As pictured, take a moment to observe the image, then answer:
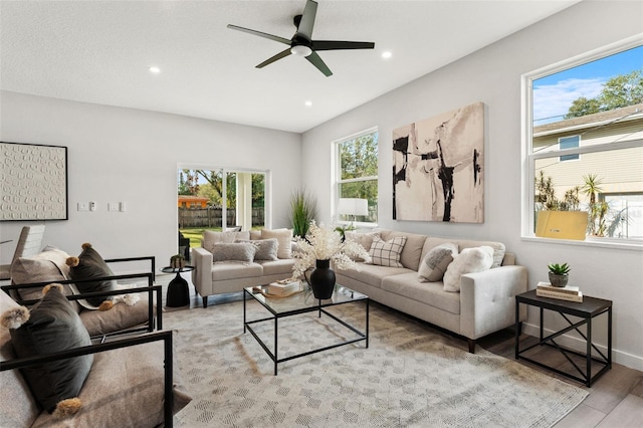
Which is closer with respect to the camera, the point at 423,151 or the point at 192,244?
the point at 423,151

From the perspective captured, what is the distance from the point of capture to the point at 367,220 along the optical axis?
5098 millimetres

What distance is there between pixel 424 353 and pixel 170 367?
1931mm

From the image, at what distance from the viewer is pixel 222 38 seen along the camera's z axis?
3.05 m

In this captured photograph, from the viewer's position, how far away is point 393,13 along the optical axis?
8.79 ft

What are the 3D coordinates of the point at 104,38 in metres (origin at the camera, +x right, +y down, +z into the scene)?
(-2.05, -1.66, 3.02)

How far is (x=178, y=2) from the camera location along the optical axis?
8.28 feet

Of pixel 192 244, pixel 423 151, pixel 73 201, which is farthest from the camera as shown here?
pixel 192 244

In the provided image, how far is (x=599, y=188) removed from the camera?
2.55 metres

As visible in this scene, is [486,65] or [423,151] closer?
[486,65]

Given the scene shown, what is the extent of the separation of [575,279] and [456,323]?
1.03 meters

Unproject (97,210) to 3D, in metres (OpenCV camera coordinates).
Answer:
(-3.47, -0.05, 4.95)

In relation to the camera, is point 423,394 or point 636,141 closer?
point 423,394

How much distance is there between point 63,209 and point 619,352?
21.3ft

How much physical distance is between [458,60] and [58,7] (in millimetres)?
3752

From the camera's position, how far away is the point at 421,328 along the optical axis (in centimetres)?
299

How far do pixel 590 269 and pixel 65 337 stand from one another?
3.33 m

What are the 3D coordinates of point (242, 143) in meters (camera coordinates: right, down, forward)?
(-1.52, -1.37, 6.15)

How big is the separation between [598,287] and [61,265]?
156 inches

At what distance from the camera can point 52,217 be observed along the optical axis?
4.57 m

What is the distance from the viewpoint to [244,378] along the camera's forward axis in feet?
6.97

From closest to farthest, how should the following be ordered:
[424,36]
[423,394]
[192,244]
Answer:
[423,394]
[424,36]
[192,244]

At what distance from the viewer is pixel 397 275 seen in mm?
3277
